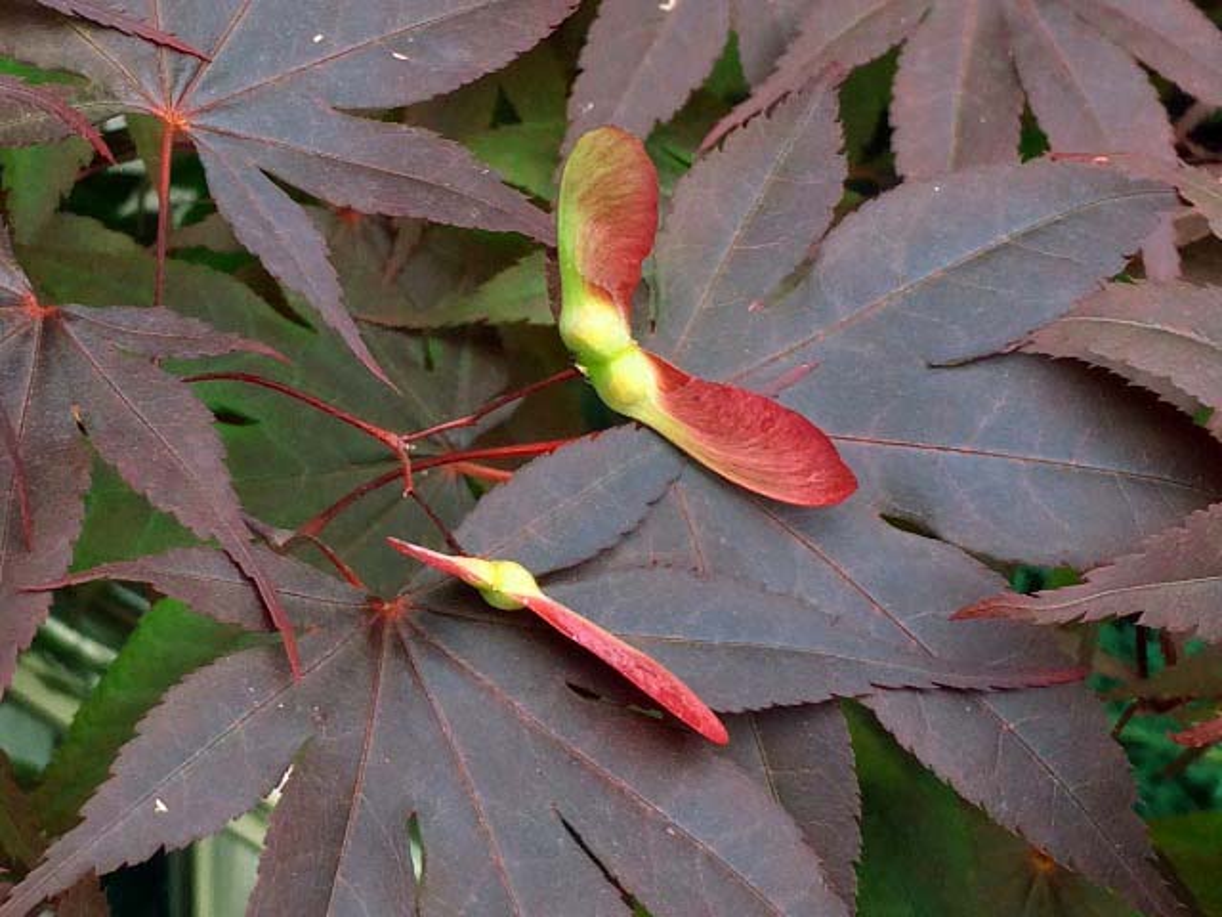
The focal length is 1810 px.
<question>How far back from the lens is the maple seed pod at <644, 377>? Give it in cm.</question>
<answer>12.6 centimeters</answer>
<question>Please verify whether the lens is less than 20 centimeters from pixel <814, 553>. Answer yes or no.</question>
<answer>yes</answer>
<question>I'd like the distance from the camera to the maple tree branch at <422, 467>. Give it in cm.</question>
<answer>13.6 centimeters</answer>
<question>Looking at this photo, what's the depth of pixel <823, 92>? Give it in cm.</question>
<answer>13.3 centimeters</answer>
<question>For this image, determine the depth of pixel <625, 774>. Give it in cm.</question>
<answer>12.0 centimeters</answer>
